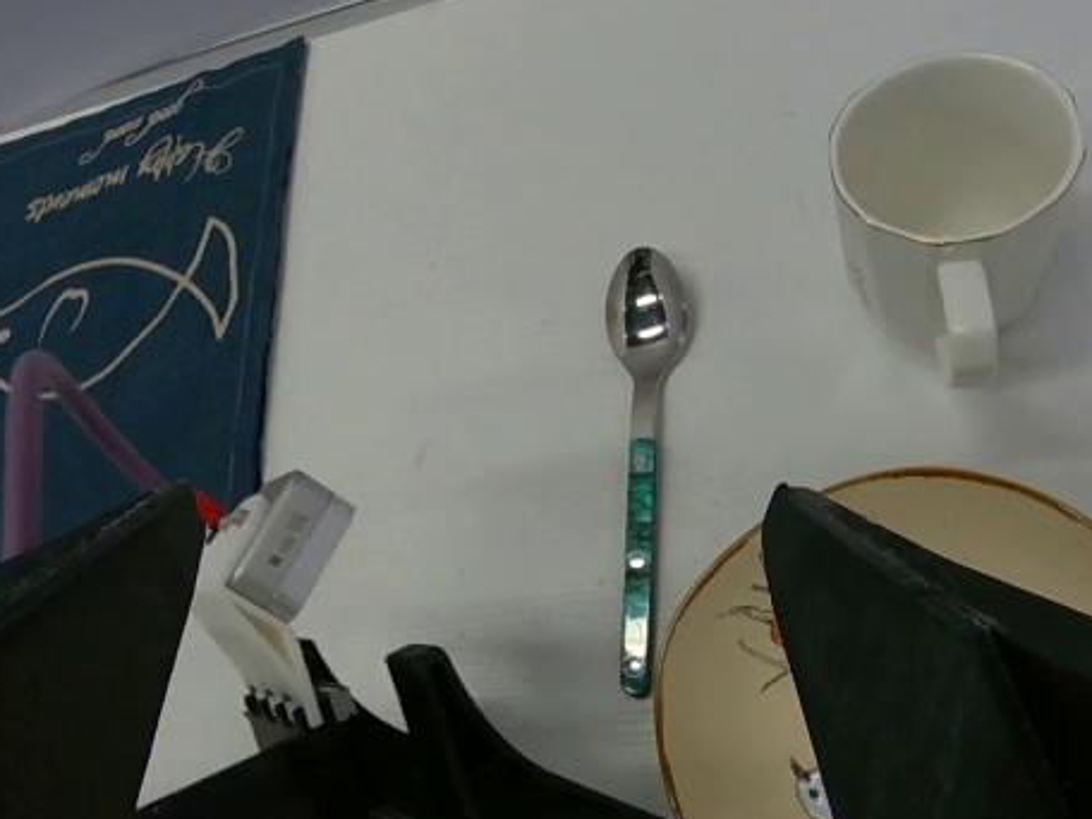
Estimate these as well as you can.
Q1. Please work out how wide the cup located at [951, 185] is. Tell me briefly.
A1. roughly 0.082 meters

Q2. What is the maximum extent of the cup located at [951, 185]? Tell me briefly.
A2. Roughly 0.119 meters at its longest.

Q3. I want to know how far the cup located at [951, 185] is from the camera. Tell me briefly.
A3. The depth is 0.384 meters.

